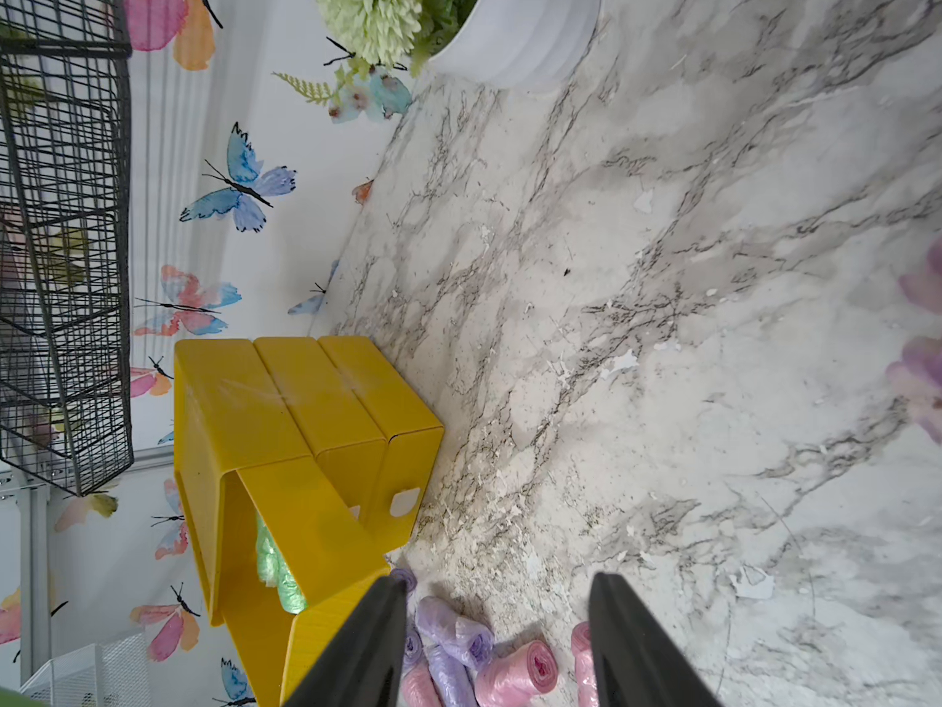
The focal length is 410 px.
Input: Required end-effector translation to the loose rolls near 513,672?
Output: 2.3 cm right / 31.3 cm down / 15.9 cm forward
